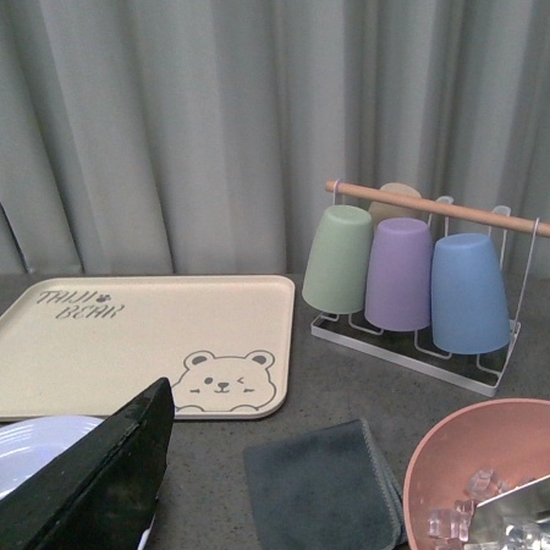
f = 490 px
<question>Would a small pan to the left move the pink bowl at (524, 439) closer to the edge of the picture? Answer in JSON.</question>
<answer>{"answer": "yes"}</answer>
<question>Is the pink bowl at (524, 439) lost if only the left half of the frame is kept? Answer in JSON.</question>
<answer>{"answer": "yes"}</answer>
